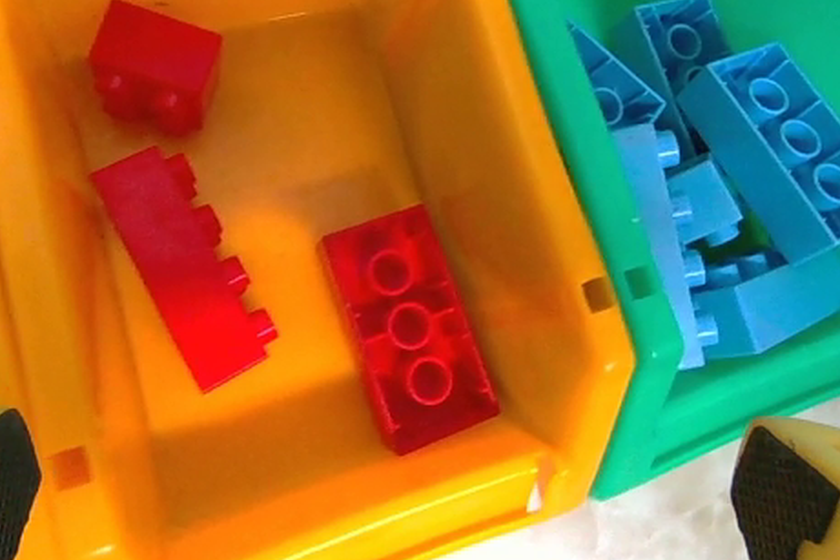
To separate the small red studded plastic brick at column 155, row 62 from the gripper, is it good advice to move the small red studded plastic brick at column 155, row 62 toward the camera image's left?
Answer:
yes
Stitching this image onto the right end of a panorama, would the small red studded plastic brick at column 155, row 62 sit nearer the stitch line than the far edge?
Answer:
yes
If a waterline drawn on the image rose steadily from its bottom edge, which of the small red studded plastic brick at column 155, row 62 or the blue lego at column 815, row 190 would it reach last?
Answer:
the small red studded plastic brick
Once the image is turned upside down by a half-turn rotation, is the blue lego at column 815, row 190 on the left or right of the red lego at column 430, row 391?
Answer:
left
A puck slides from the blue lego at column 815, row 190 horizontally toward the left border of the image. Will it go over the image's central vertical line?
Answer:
yes
